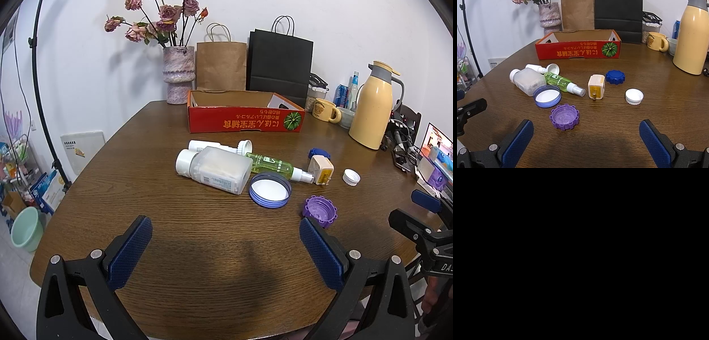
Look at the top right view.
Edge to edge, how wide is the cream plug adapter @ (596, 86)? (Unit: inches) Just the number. 1.4
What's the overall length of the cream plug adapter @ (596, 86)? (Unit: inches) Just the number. 2.2
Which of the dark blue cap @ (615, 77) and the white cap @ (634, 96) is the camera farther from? dark blue cap
